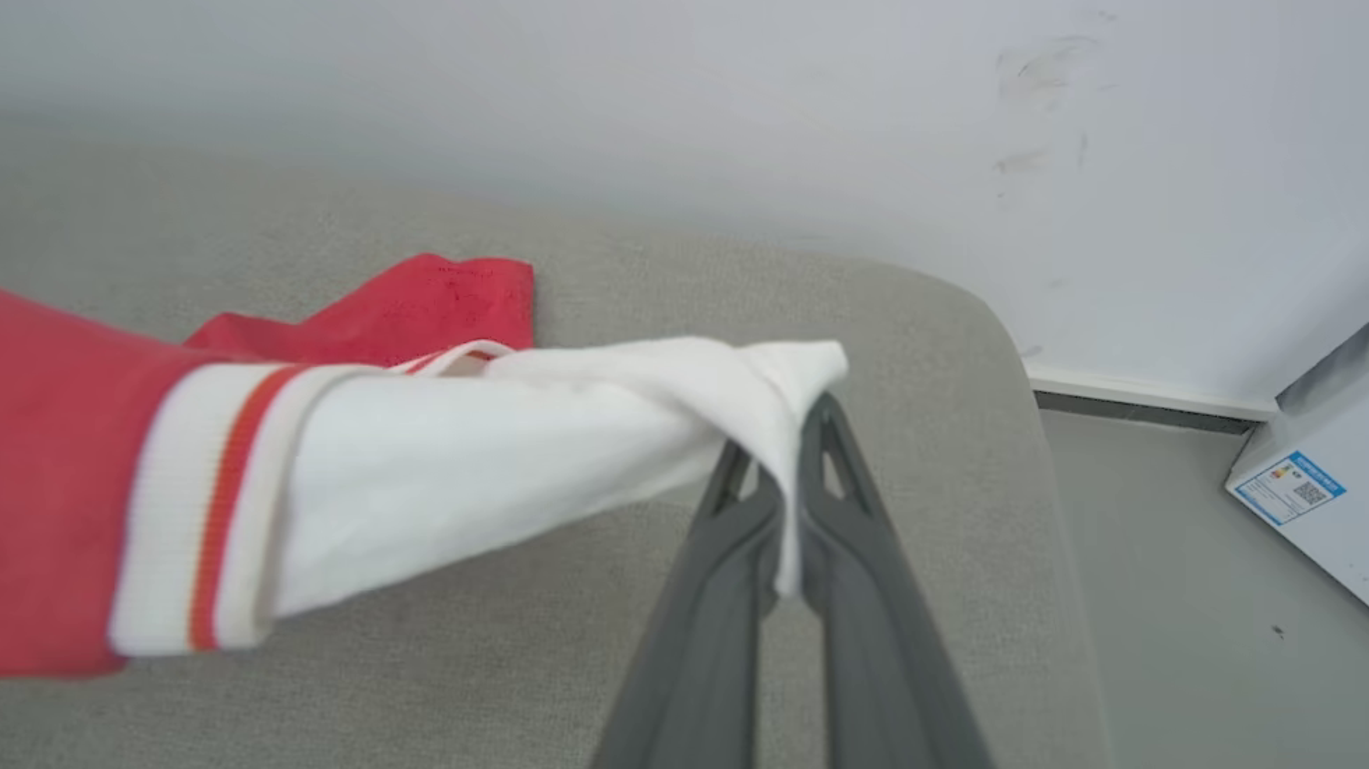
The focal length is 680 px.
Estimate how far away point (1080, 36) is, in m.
0.55
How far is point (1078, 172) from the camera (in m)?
0.65
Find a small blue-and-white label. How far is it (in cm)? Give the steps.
Pixel: (1290, 487)
Edges: (1256, 509), (1321, 471)
Apparent size = √((1321 - 1256)² + (509 - 471)²) = 75 px
Physical size ≈ 9.2 cm
Depth = focal length · physical size / apparent size = 680 · 9.2 / 75 = 83.4 cm
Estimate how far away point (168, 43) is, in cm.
55.5
